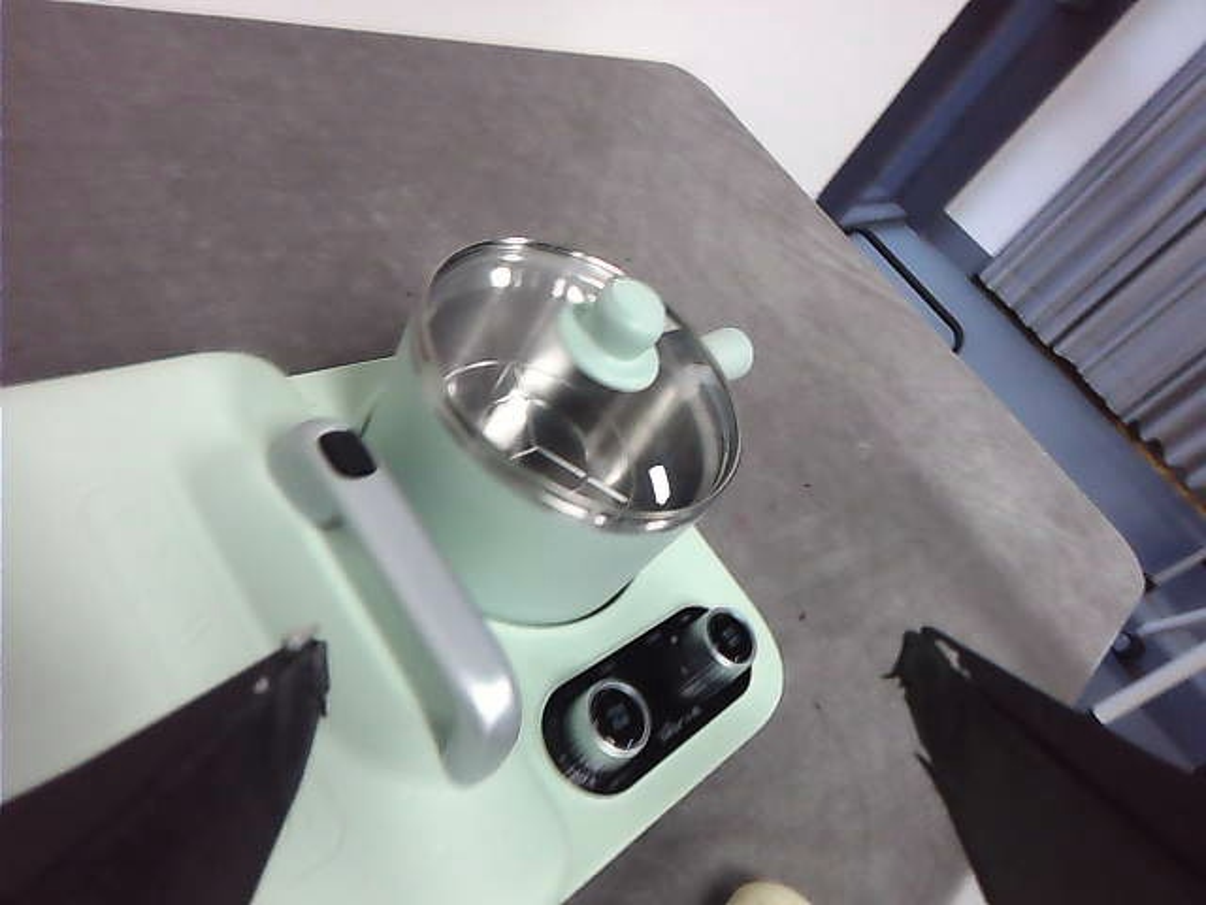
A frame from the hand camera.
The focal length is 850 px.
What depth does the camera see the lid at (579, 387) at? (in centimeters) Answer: 37.7
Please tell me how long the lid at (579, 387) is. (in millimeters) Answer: 153
